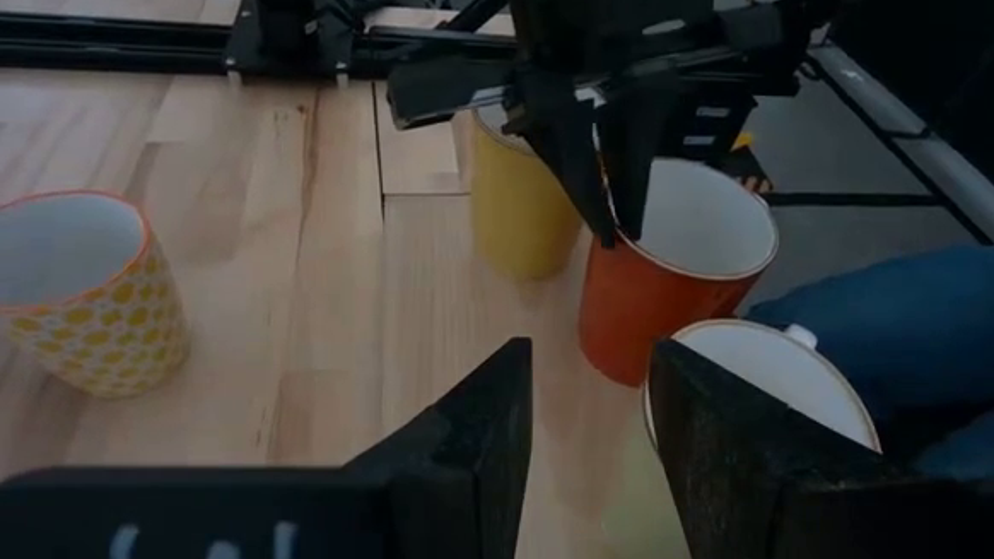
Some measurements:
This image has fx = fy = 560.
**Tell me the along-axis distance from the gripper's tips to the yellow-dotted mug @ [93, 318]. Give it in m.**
0.157 m

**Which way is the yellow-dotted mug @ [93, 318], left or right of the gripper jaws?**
left

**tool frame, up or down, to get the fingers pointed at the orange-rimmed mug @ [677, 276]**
down

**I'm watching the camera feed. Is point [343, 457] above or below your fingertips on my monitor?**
below

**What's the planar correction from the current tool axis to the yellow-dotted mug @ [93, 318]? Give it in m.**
left 0.244 m; down 0.062 m

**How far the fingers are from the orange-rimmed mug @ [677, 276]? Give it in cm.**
17.1 cm

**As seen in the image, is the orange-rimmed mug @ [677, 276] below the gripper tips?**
no

